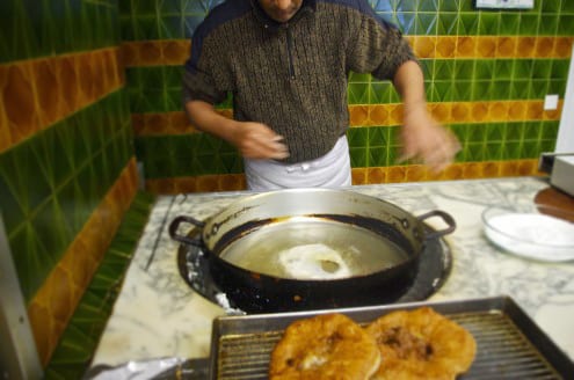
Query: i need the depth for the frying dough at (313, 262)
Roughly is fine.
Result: 146 centimeters
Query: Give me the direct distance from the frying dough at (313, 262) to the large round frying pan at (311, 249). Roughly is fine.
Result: 6 centimeters
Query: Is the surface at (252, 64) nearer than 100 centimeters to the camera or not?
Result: no
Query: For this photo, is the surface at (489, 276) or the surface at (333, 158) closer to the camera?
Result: the surface at (489, 276)
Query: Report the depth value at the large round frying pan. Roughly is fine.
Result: 151 centimeters
